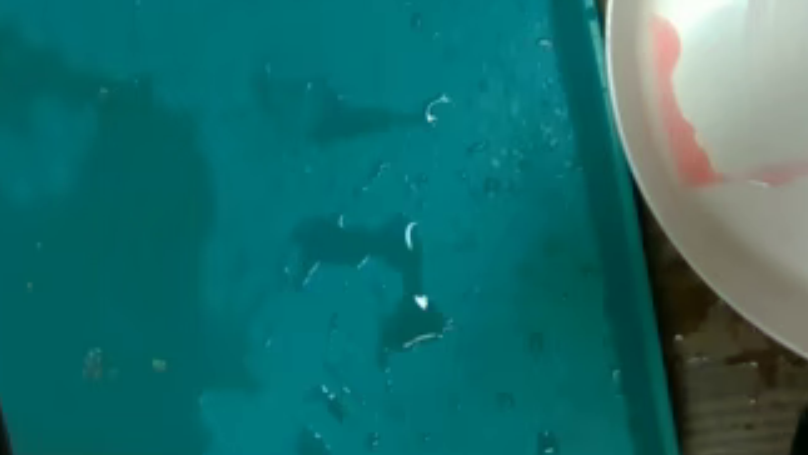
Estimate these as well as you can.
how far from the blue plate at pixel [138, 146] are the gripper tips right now Looks like 22.3 centimetres.
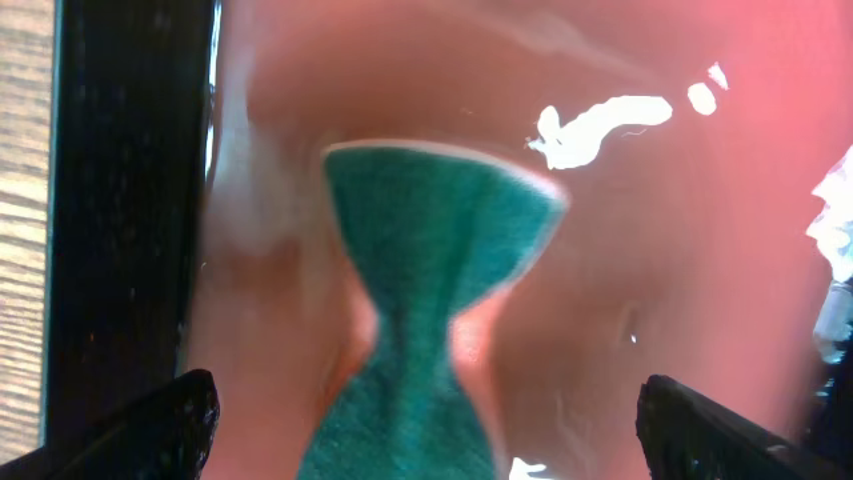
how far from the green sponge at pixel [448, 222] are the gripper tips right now Looks like 4.3 centimetres.
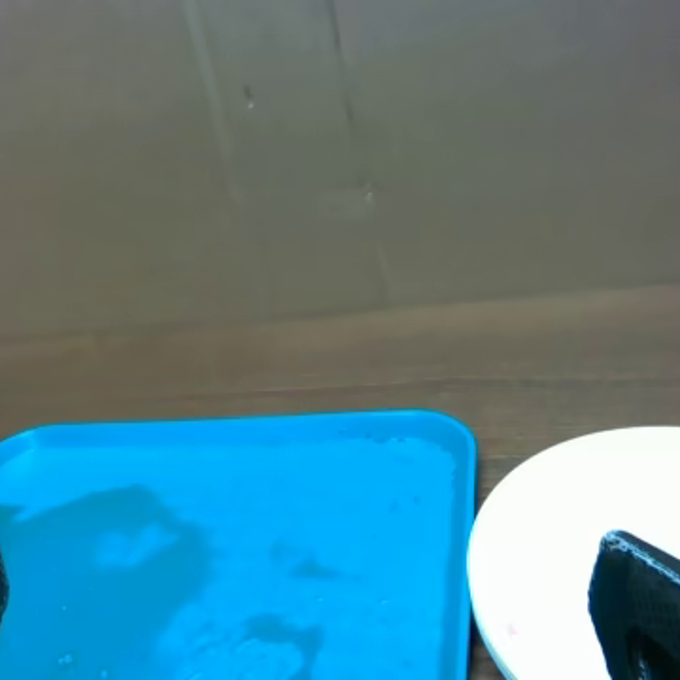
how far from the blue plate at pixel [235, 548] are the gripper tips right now Looks like 28.8 centimetres.
